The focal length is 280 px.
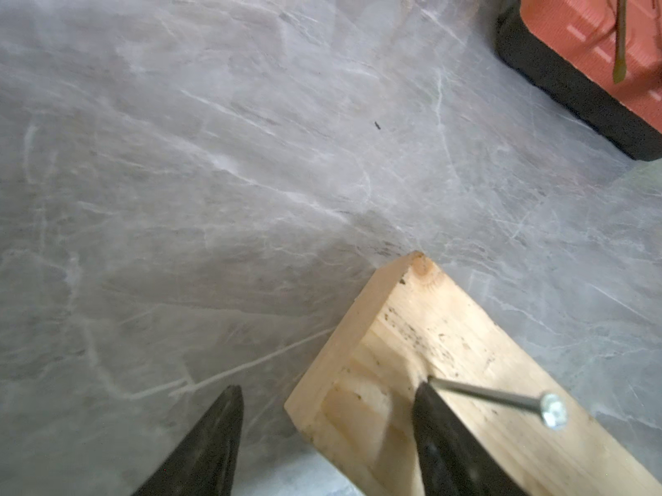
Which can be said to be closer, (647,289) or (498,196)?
(498,196)

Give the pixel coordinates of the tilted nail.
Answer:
(489, 397)

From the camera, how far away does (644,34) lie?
0.215 m

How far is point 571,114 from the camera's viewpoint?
26.0 cm

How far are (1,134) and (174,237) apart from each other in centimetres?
8.1

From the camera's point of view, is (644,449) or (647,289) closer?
(644,449)

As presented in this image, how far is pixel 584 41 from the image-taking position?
0.692ft

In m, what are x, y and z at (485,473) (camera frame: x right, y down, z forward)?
(0.033, 0.046, 0.061)

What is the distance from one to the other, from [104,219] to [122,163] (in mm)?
27

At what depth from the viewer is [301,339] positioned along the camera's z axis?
132mm

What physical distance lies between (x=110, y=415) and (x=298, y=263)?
0.092 meters

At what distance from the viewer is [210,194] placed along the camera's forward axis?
13.7 centimetres

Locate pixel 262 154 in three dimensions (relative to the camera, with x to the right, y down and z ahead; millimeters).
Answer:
(-38, -48, 152)

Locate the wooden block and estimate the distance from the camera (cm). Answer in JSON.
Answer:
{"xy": [424, 325], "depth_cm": 10.6}

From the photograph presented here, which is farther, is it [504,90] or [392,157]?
[504,90]

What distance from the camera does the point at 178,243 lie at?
4.98 inches

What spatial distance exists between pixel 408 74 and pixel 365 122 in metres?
0.061

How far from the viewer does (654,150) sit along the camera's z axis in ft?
0.828

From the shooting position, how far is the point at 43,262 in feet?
0.357
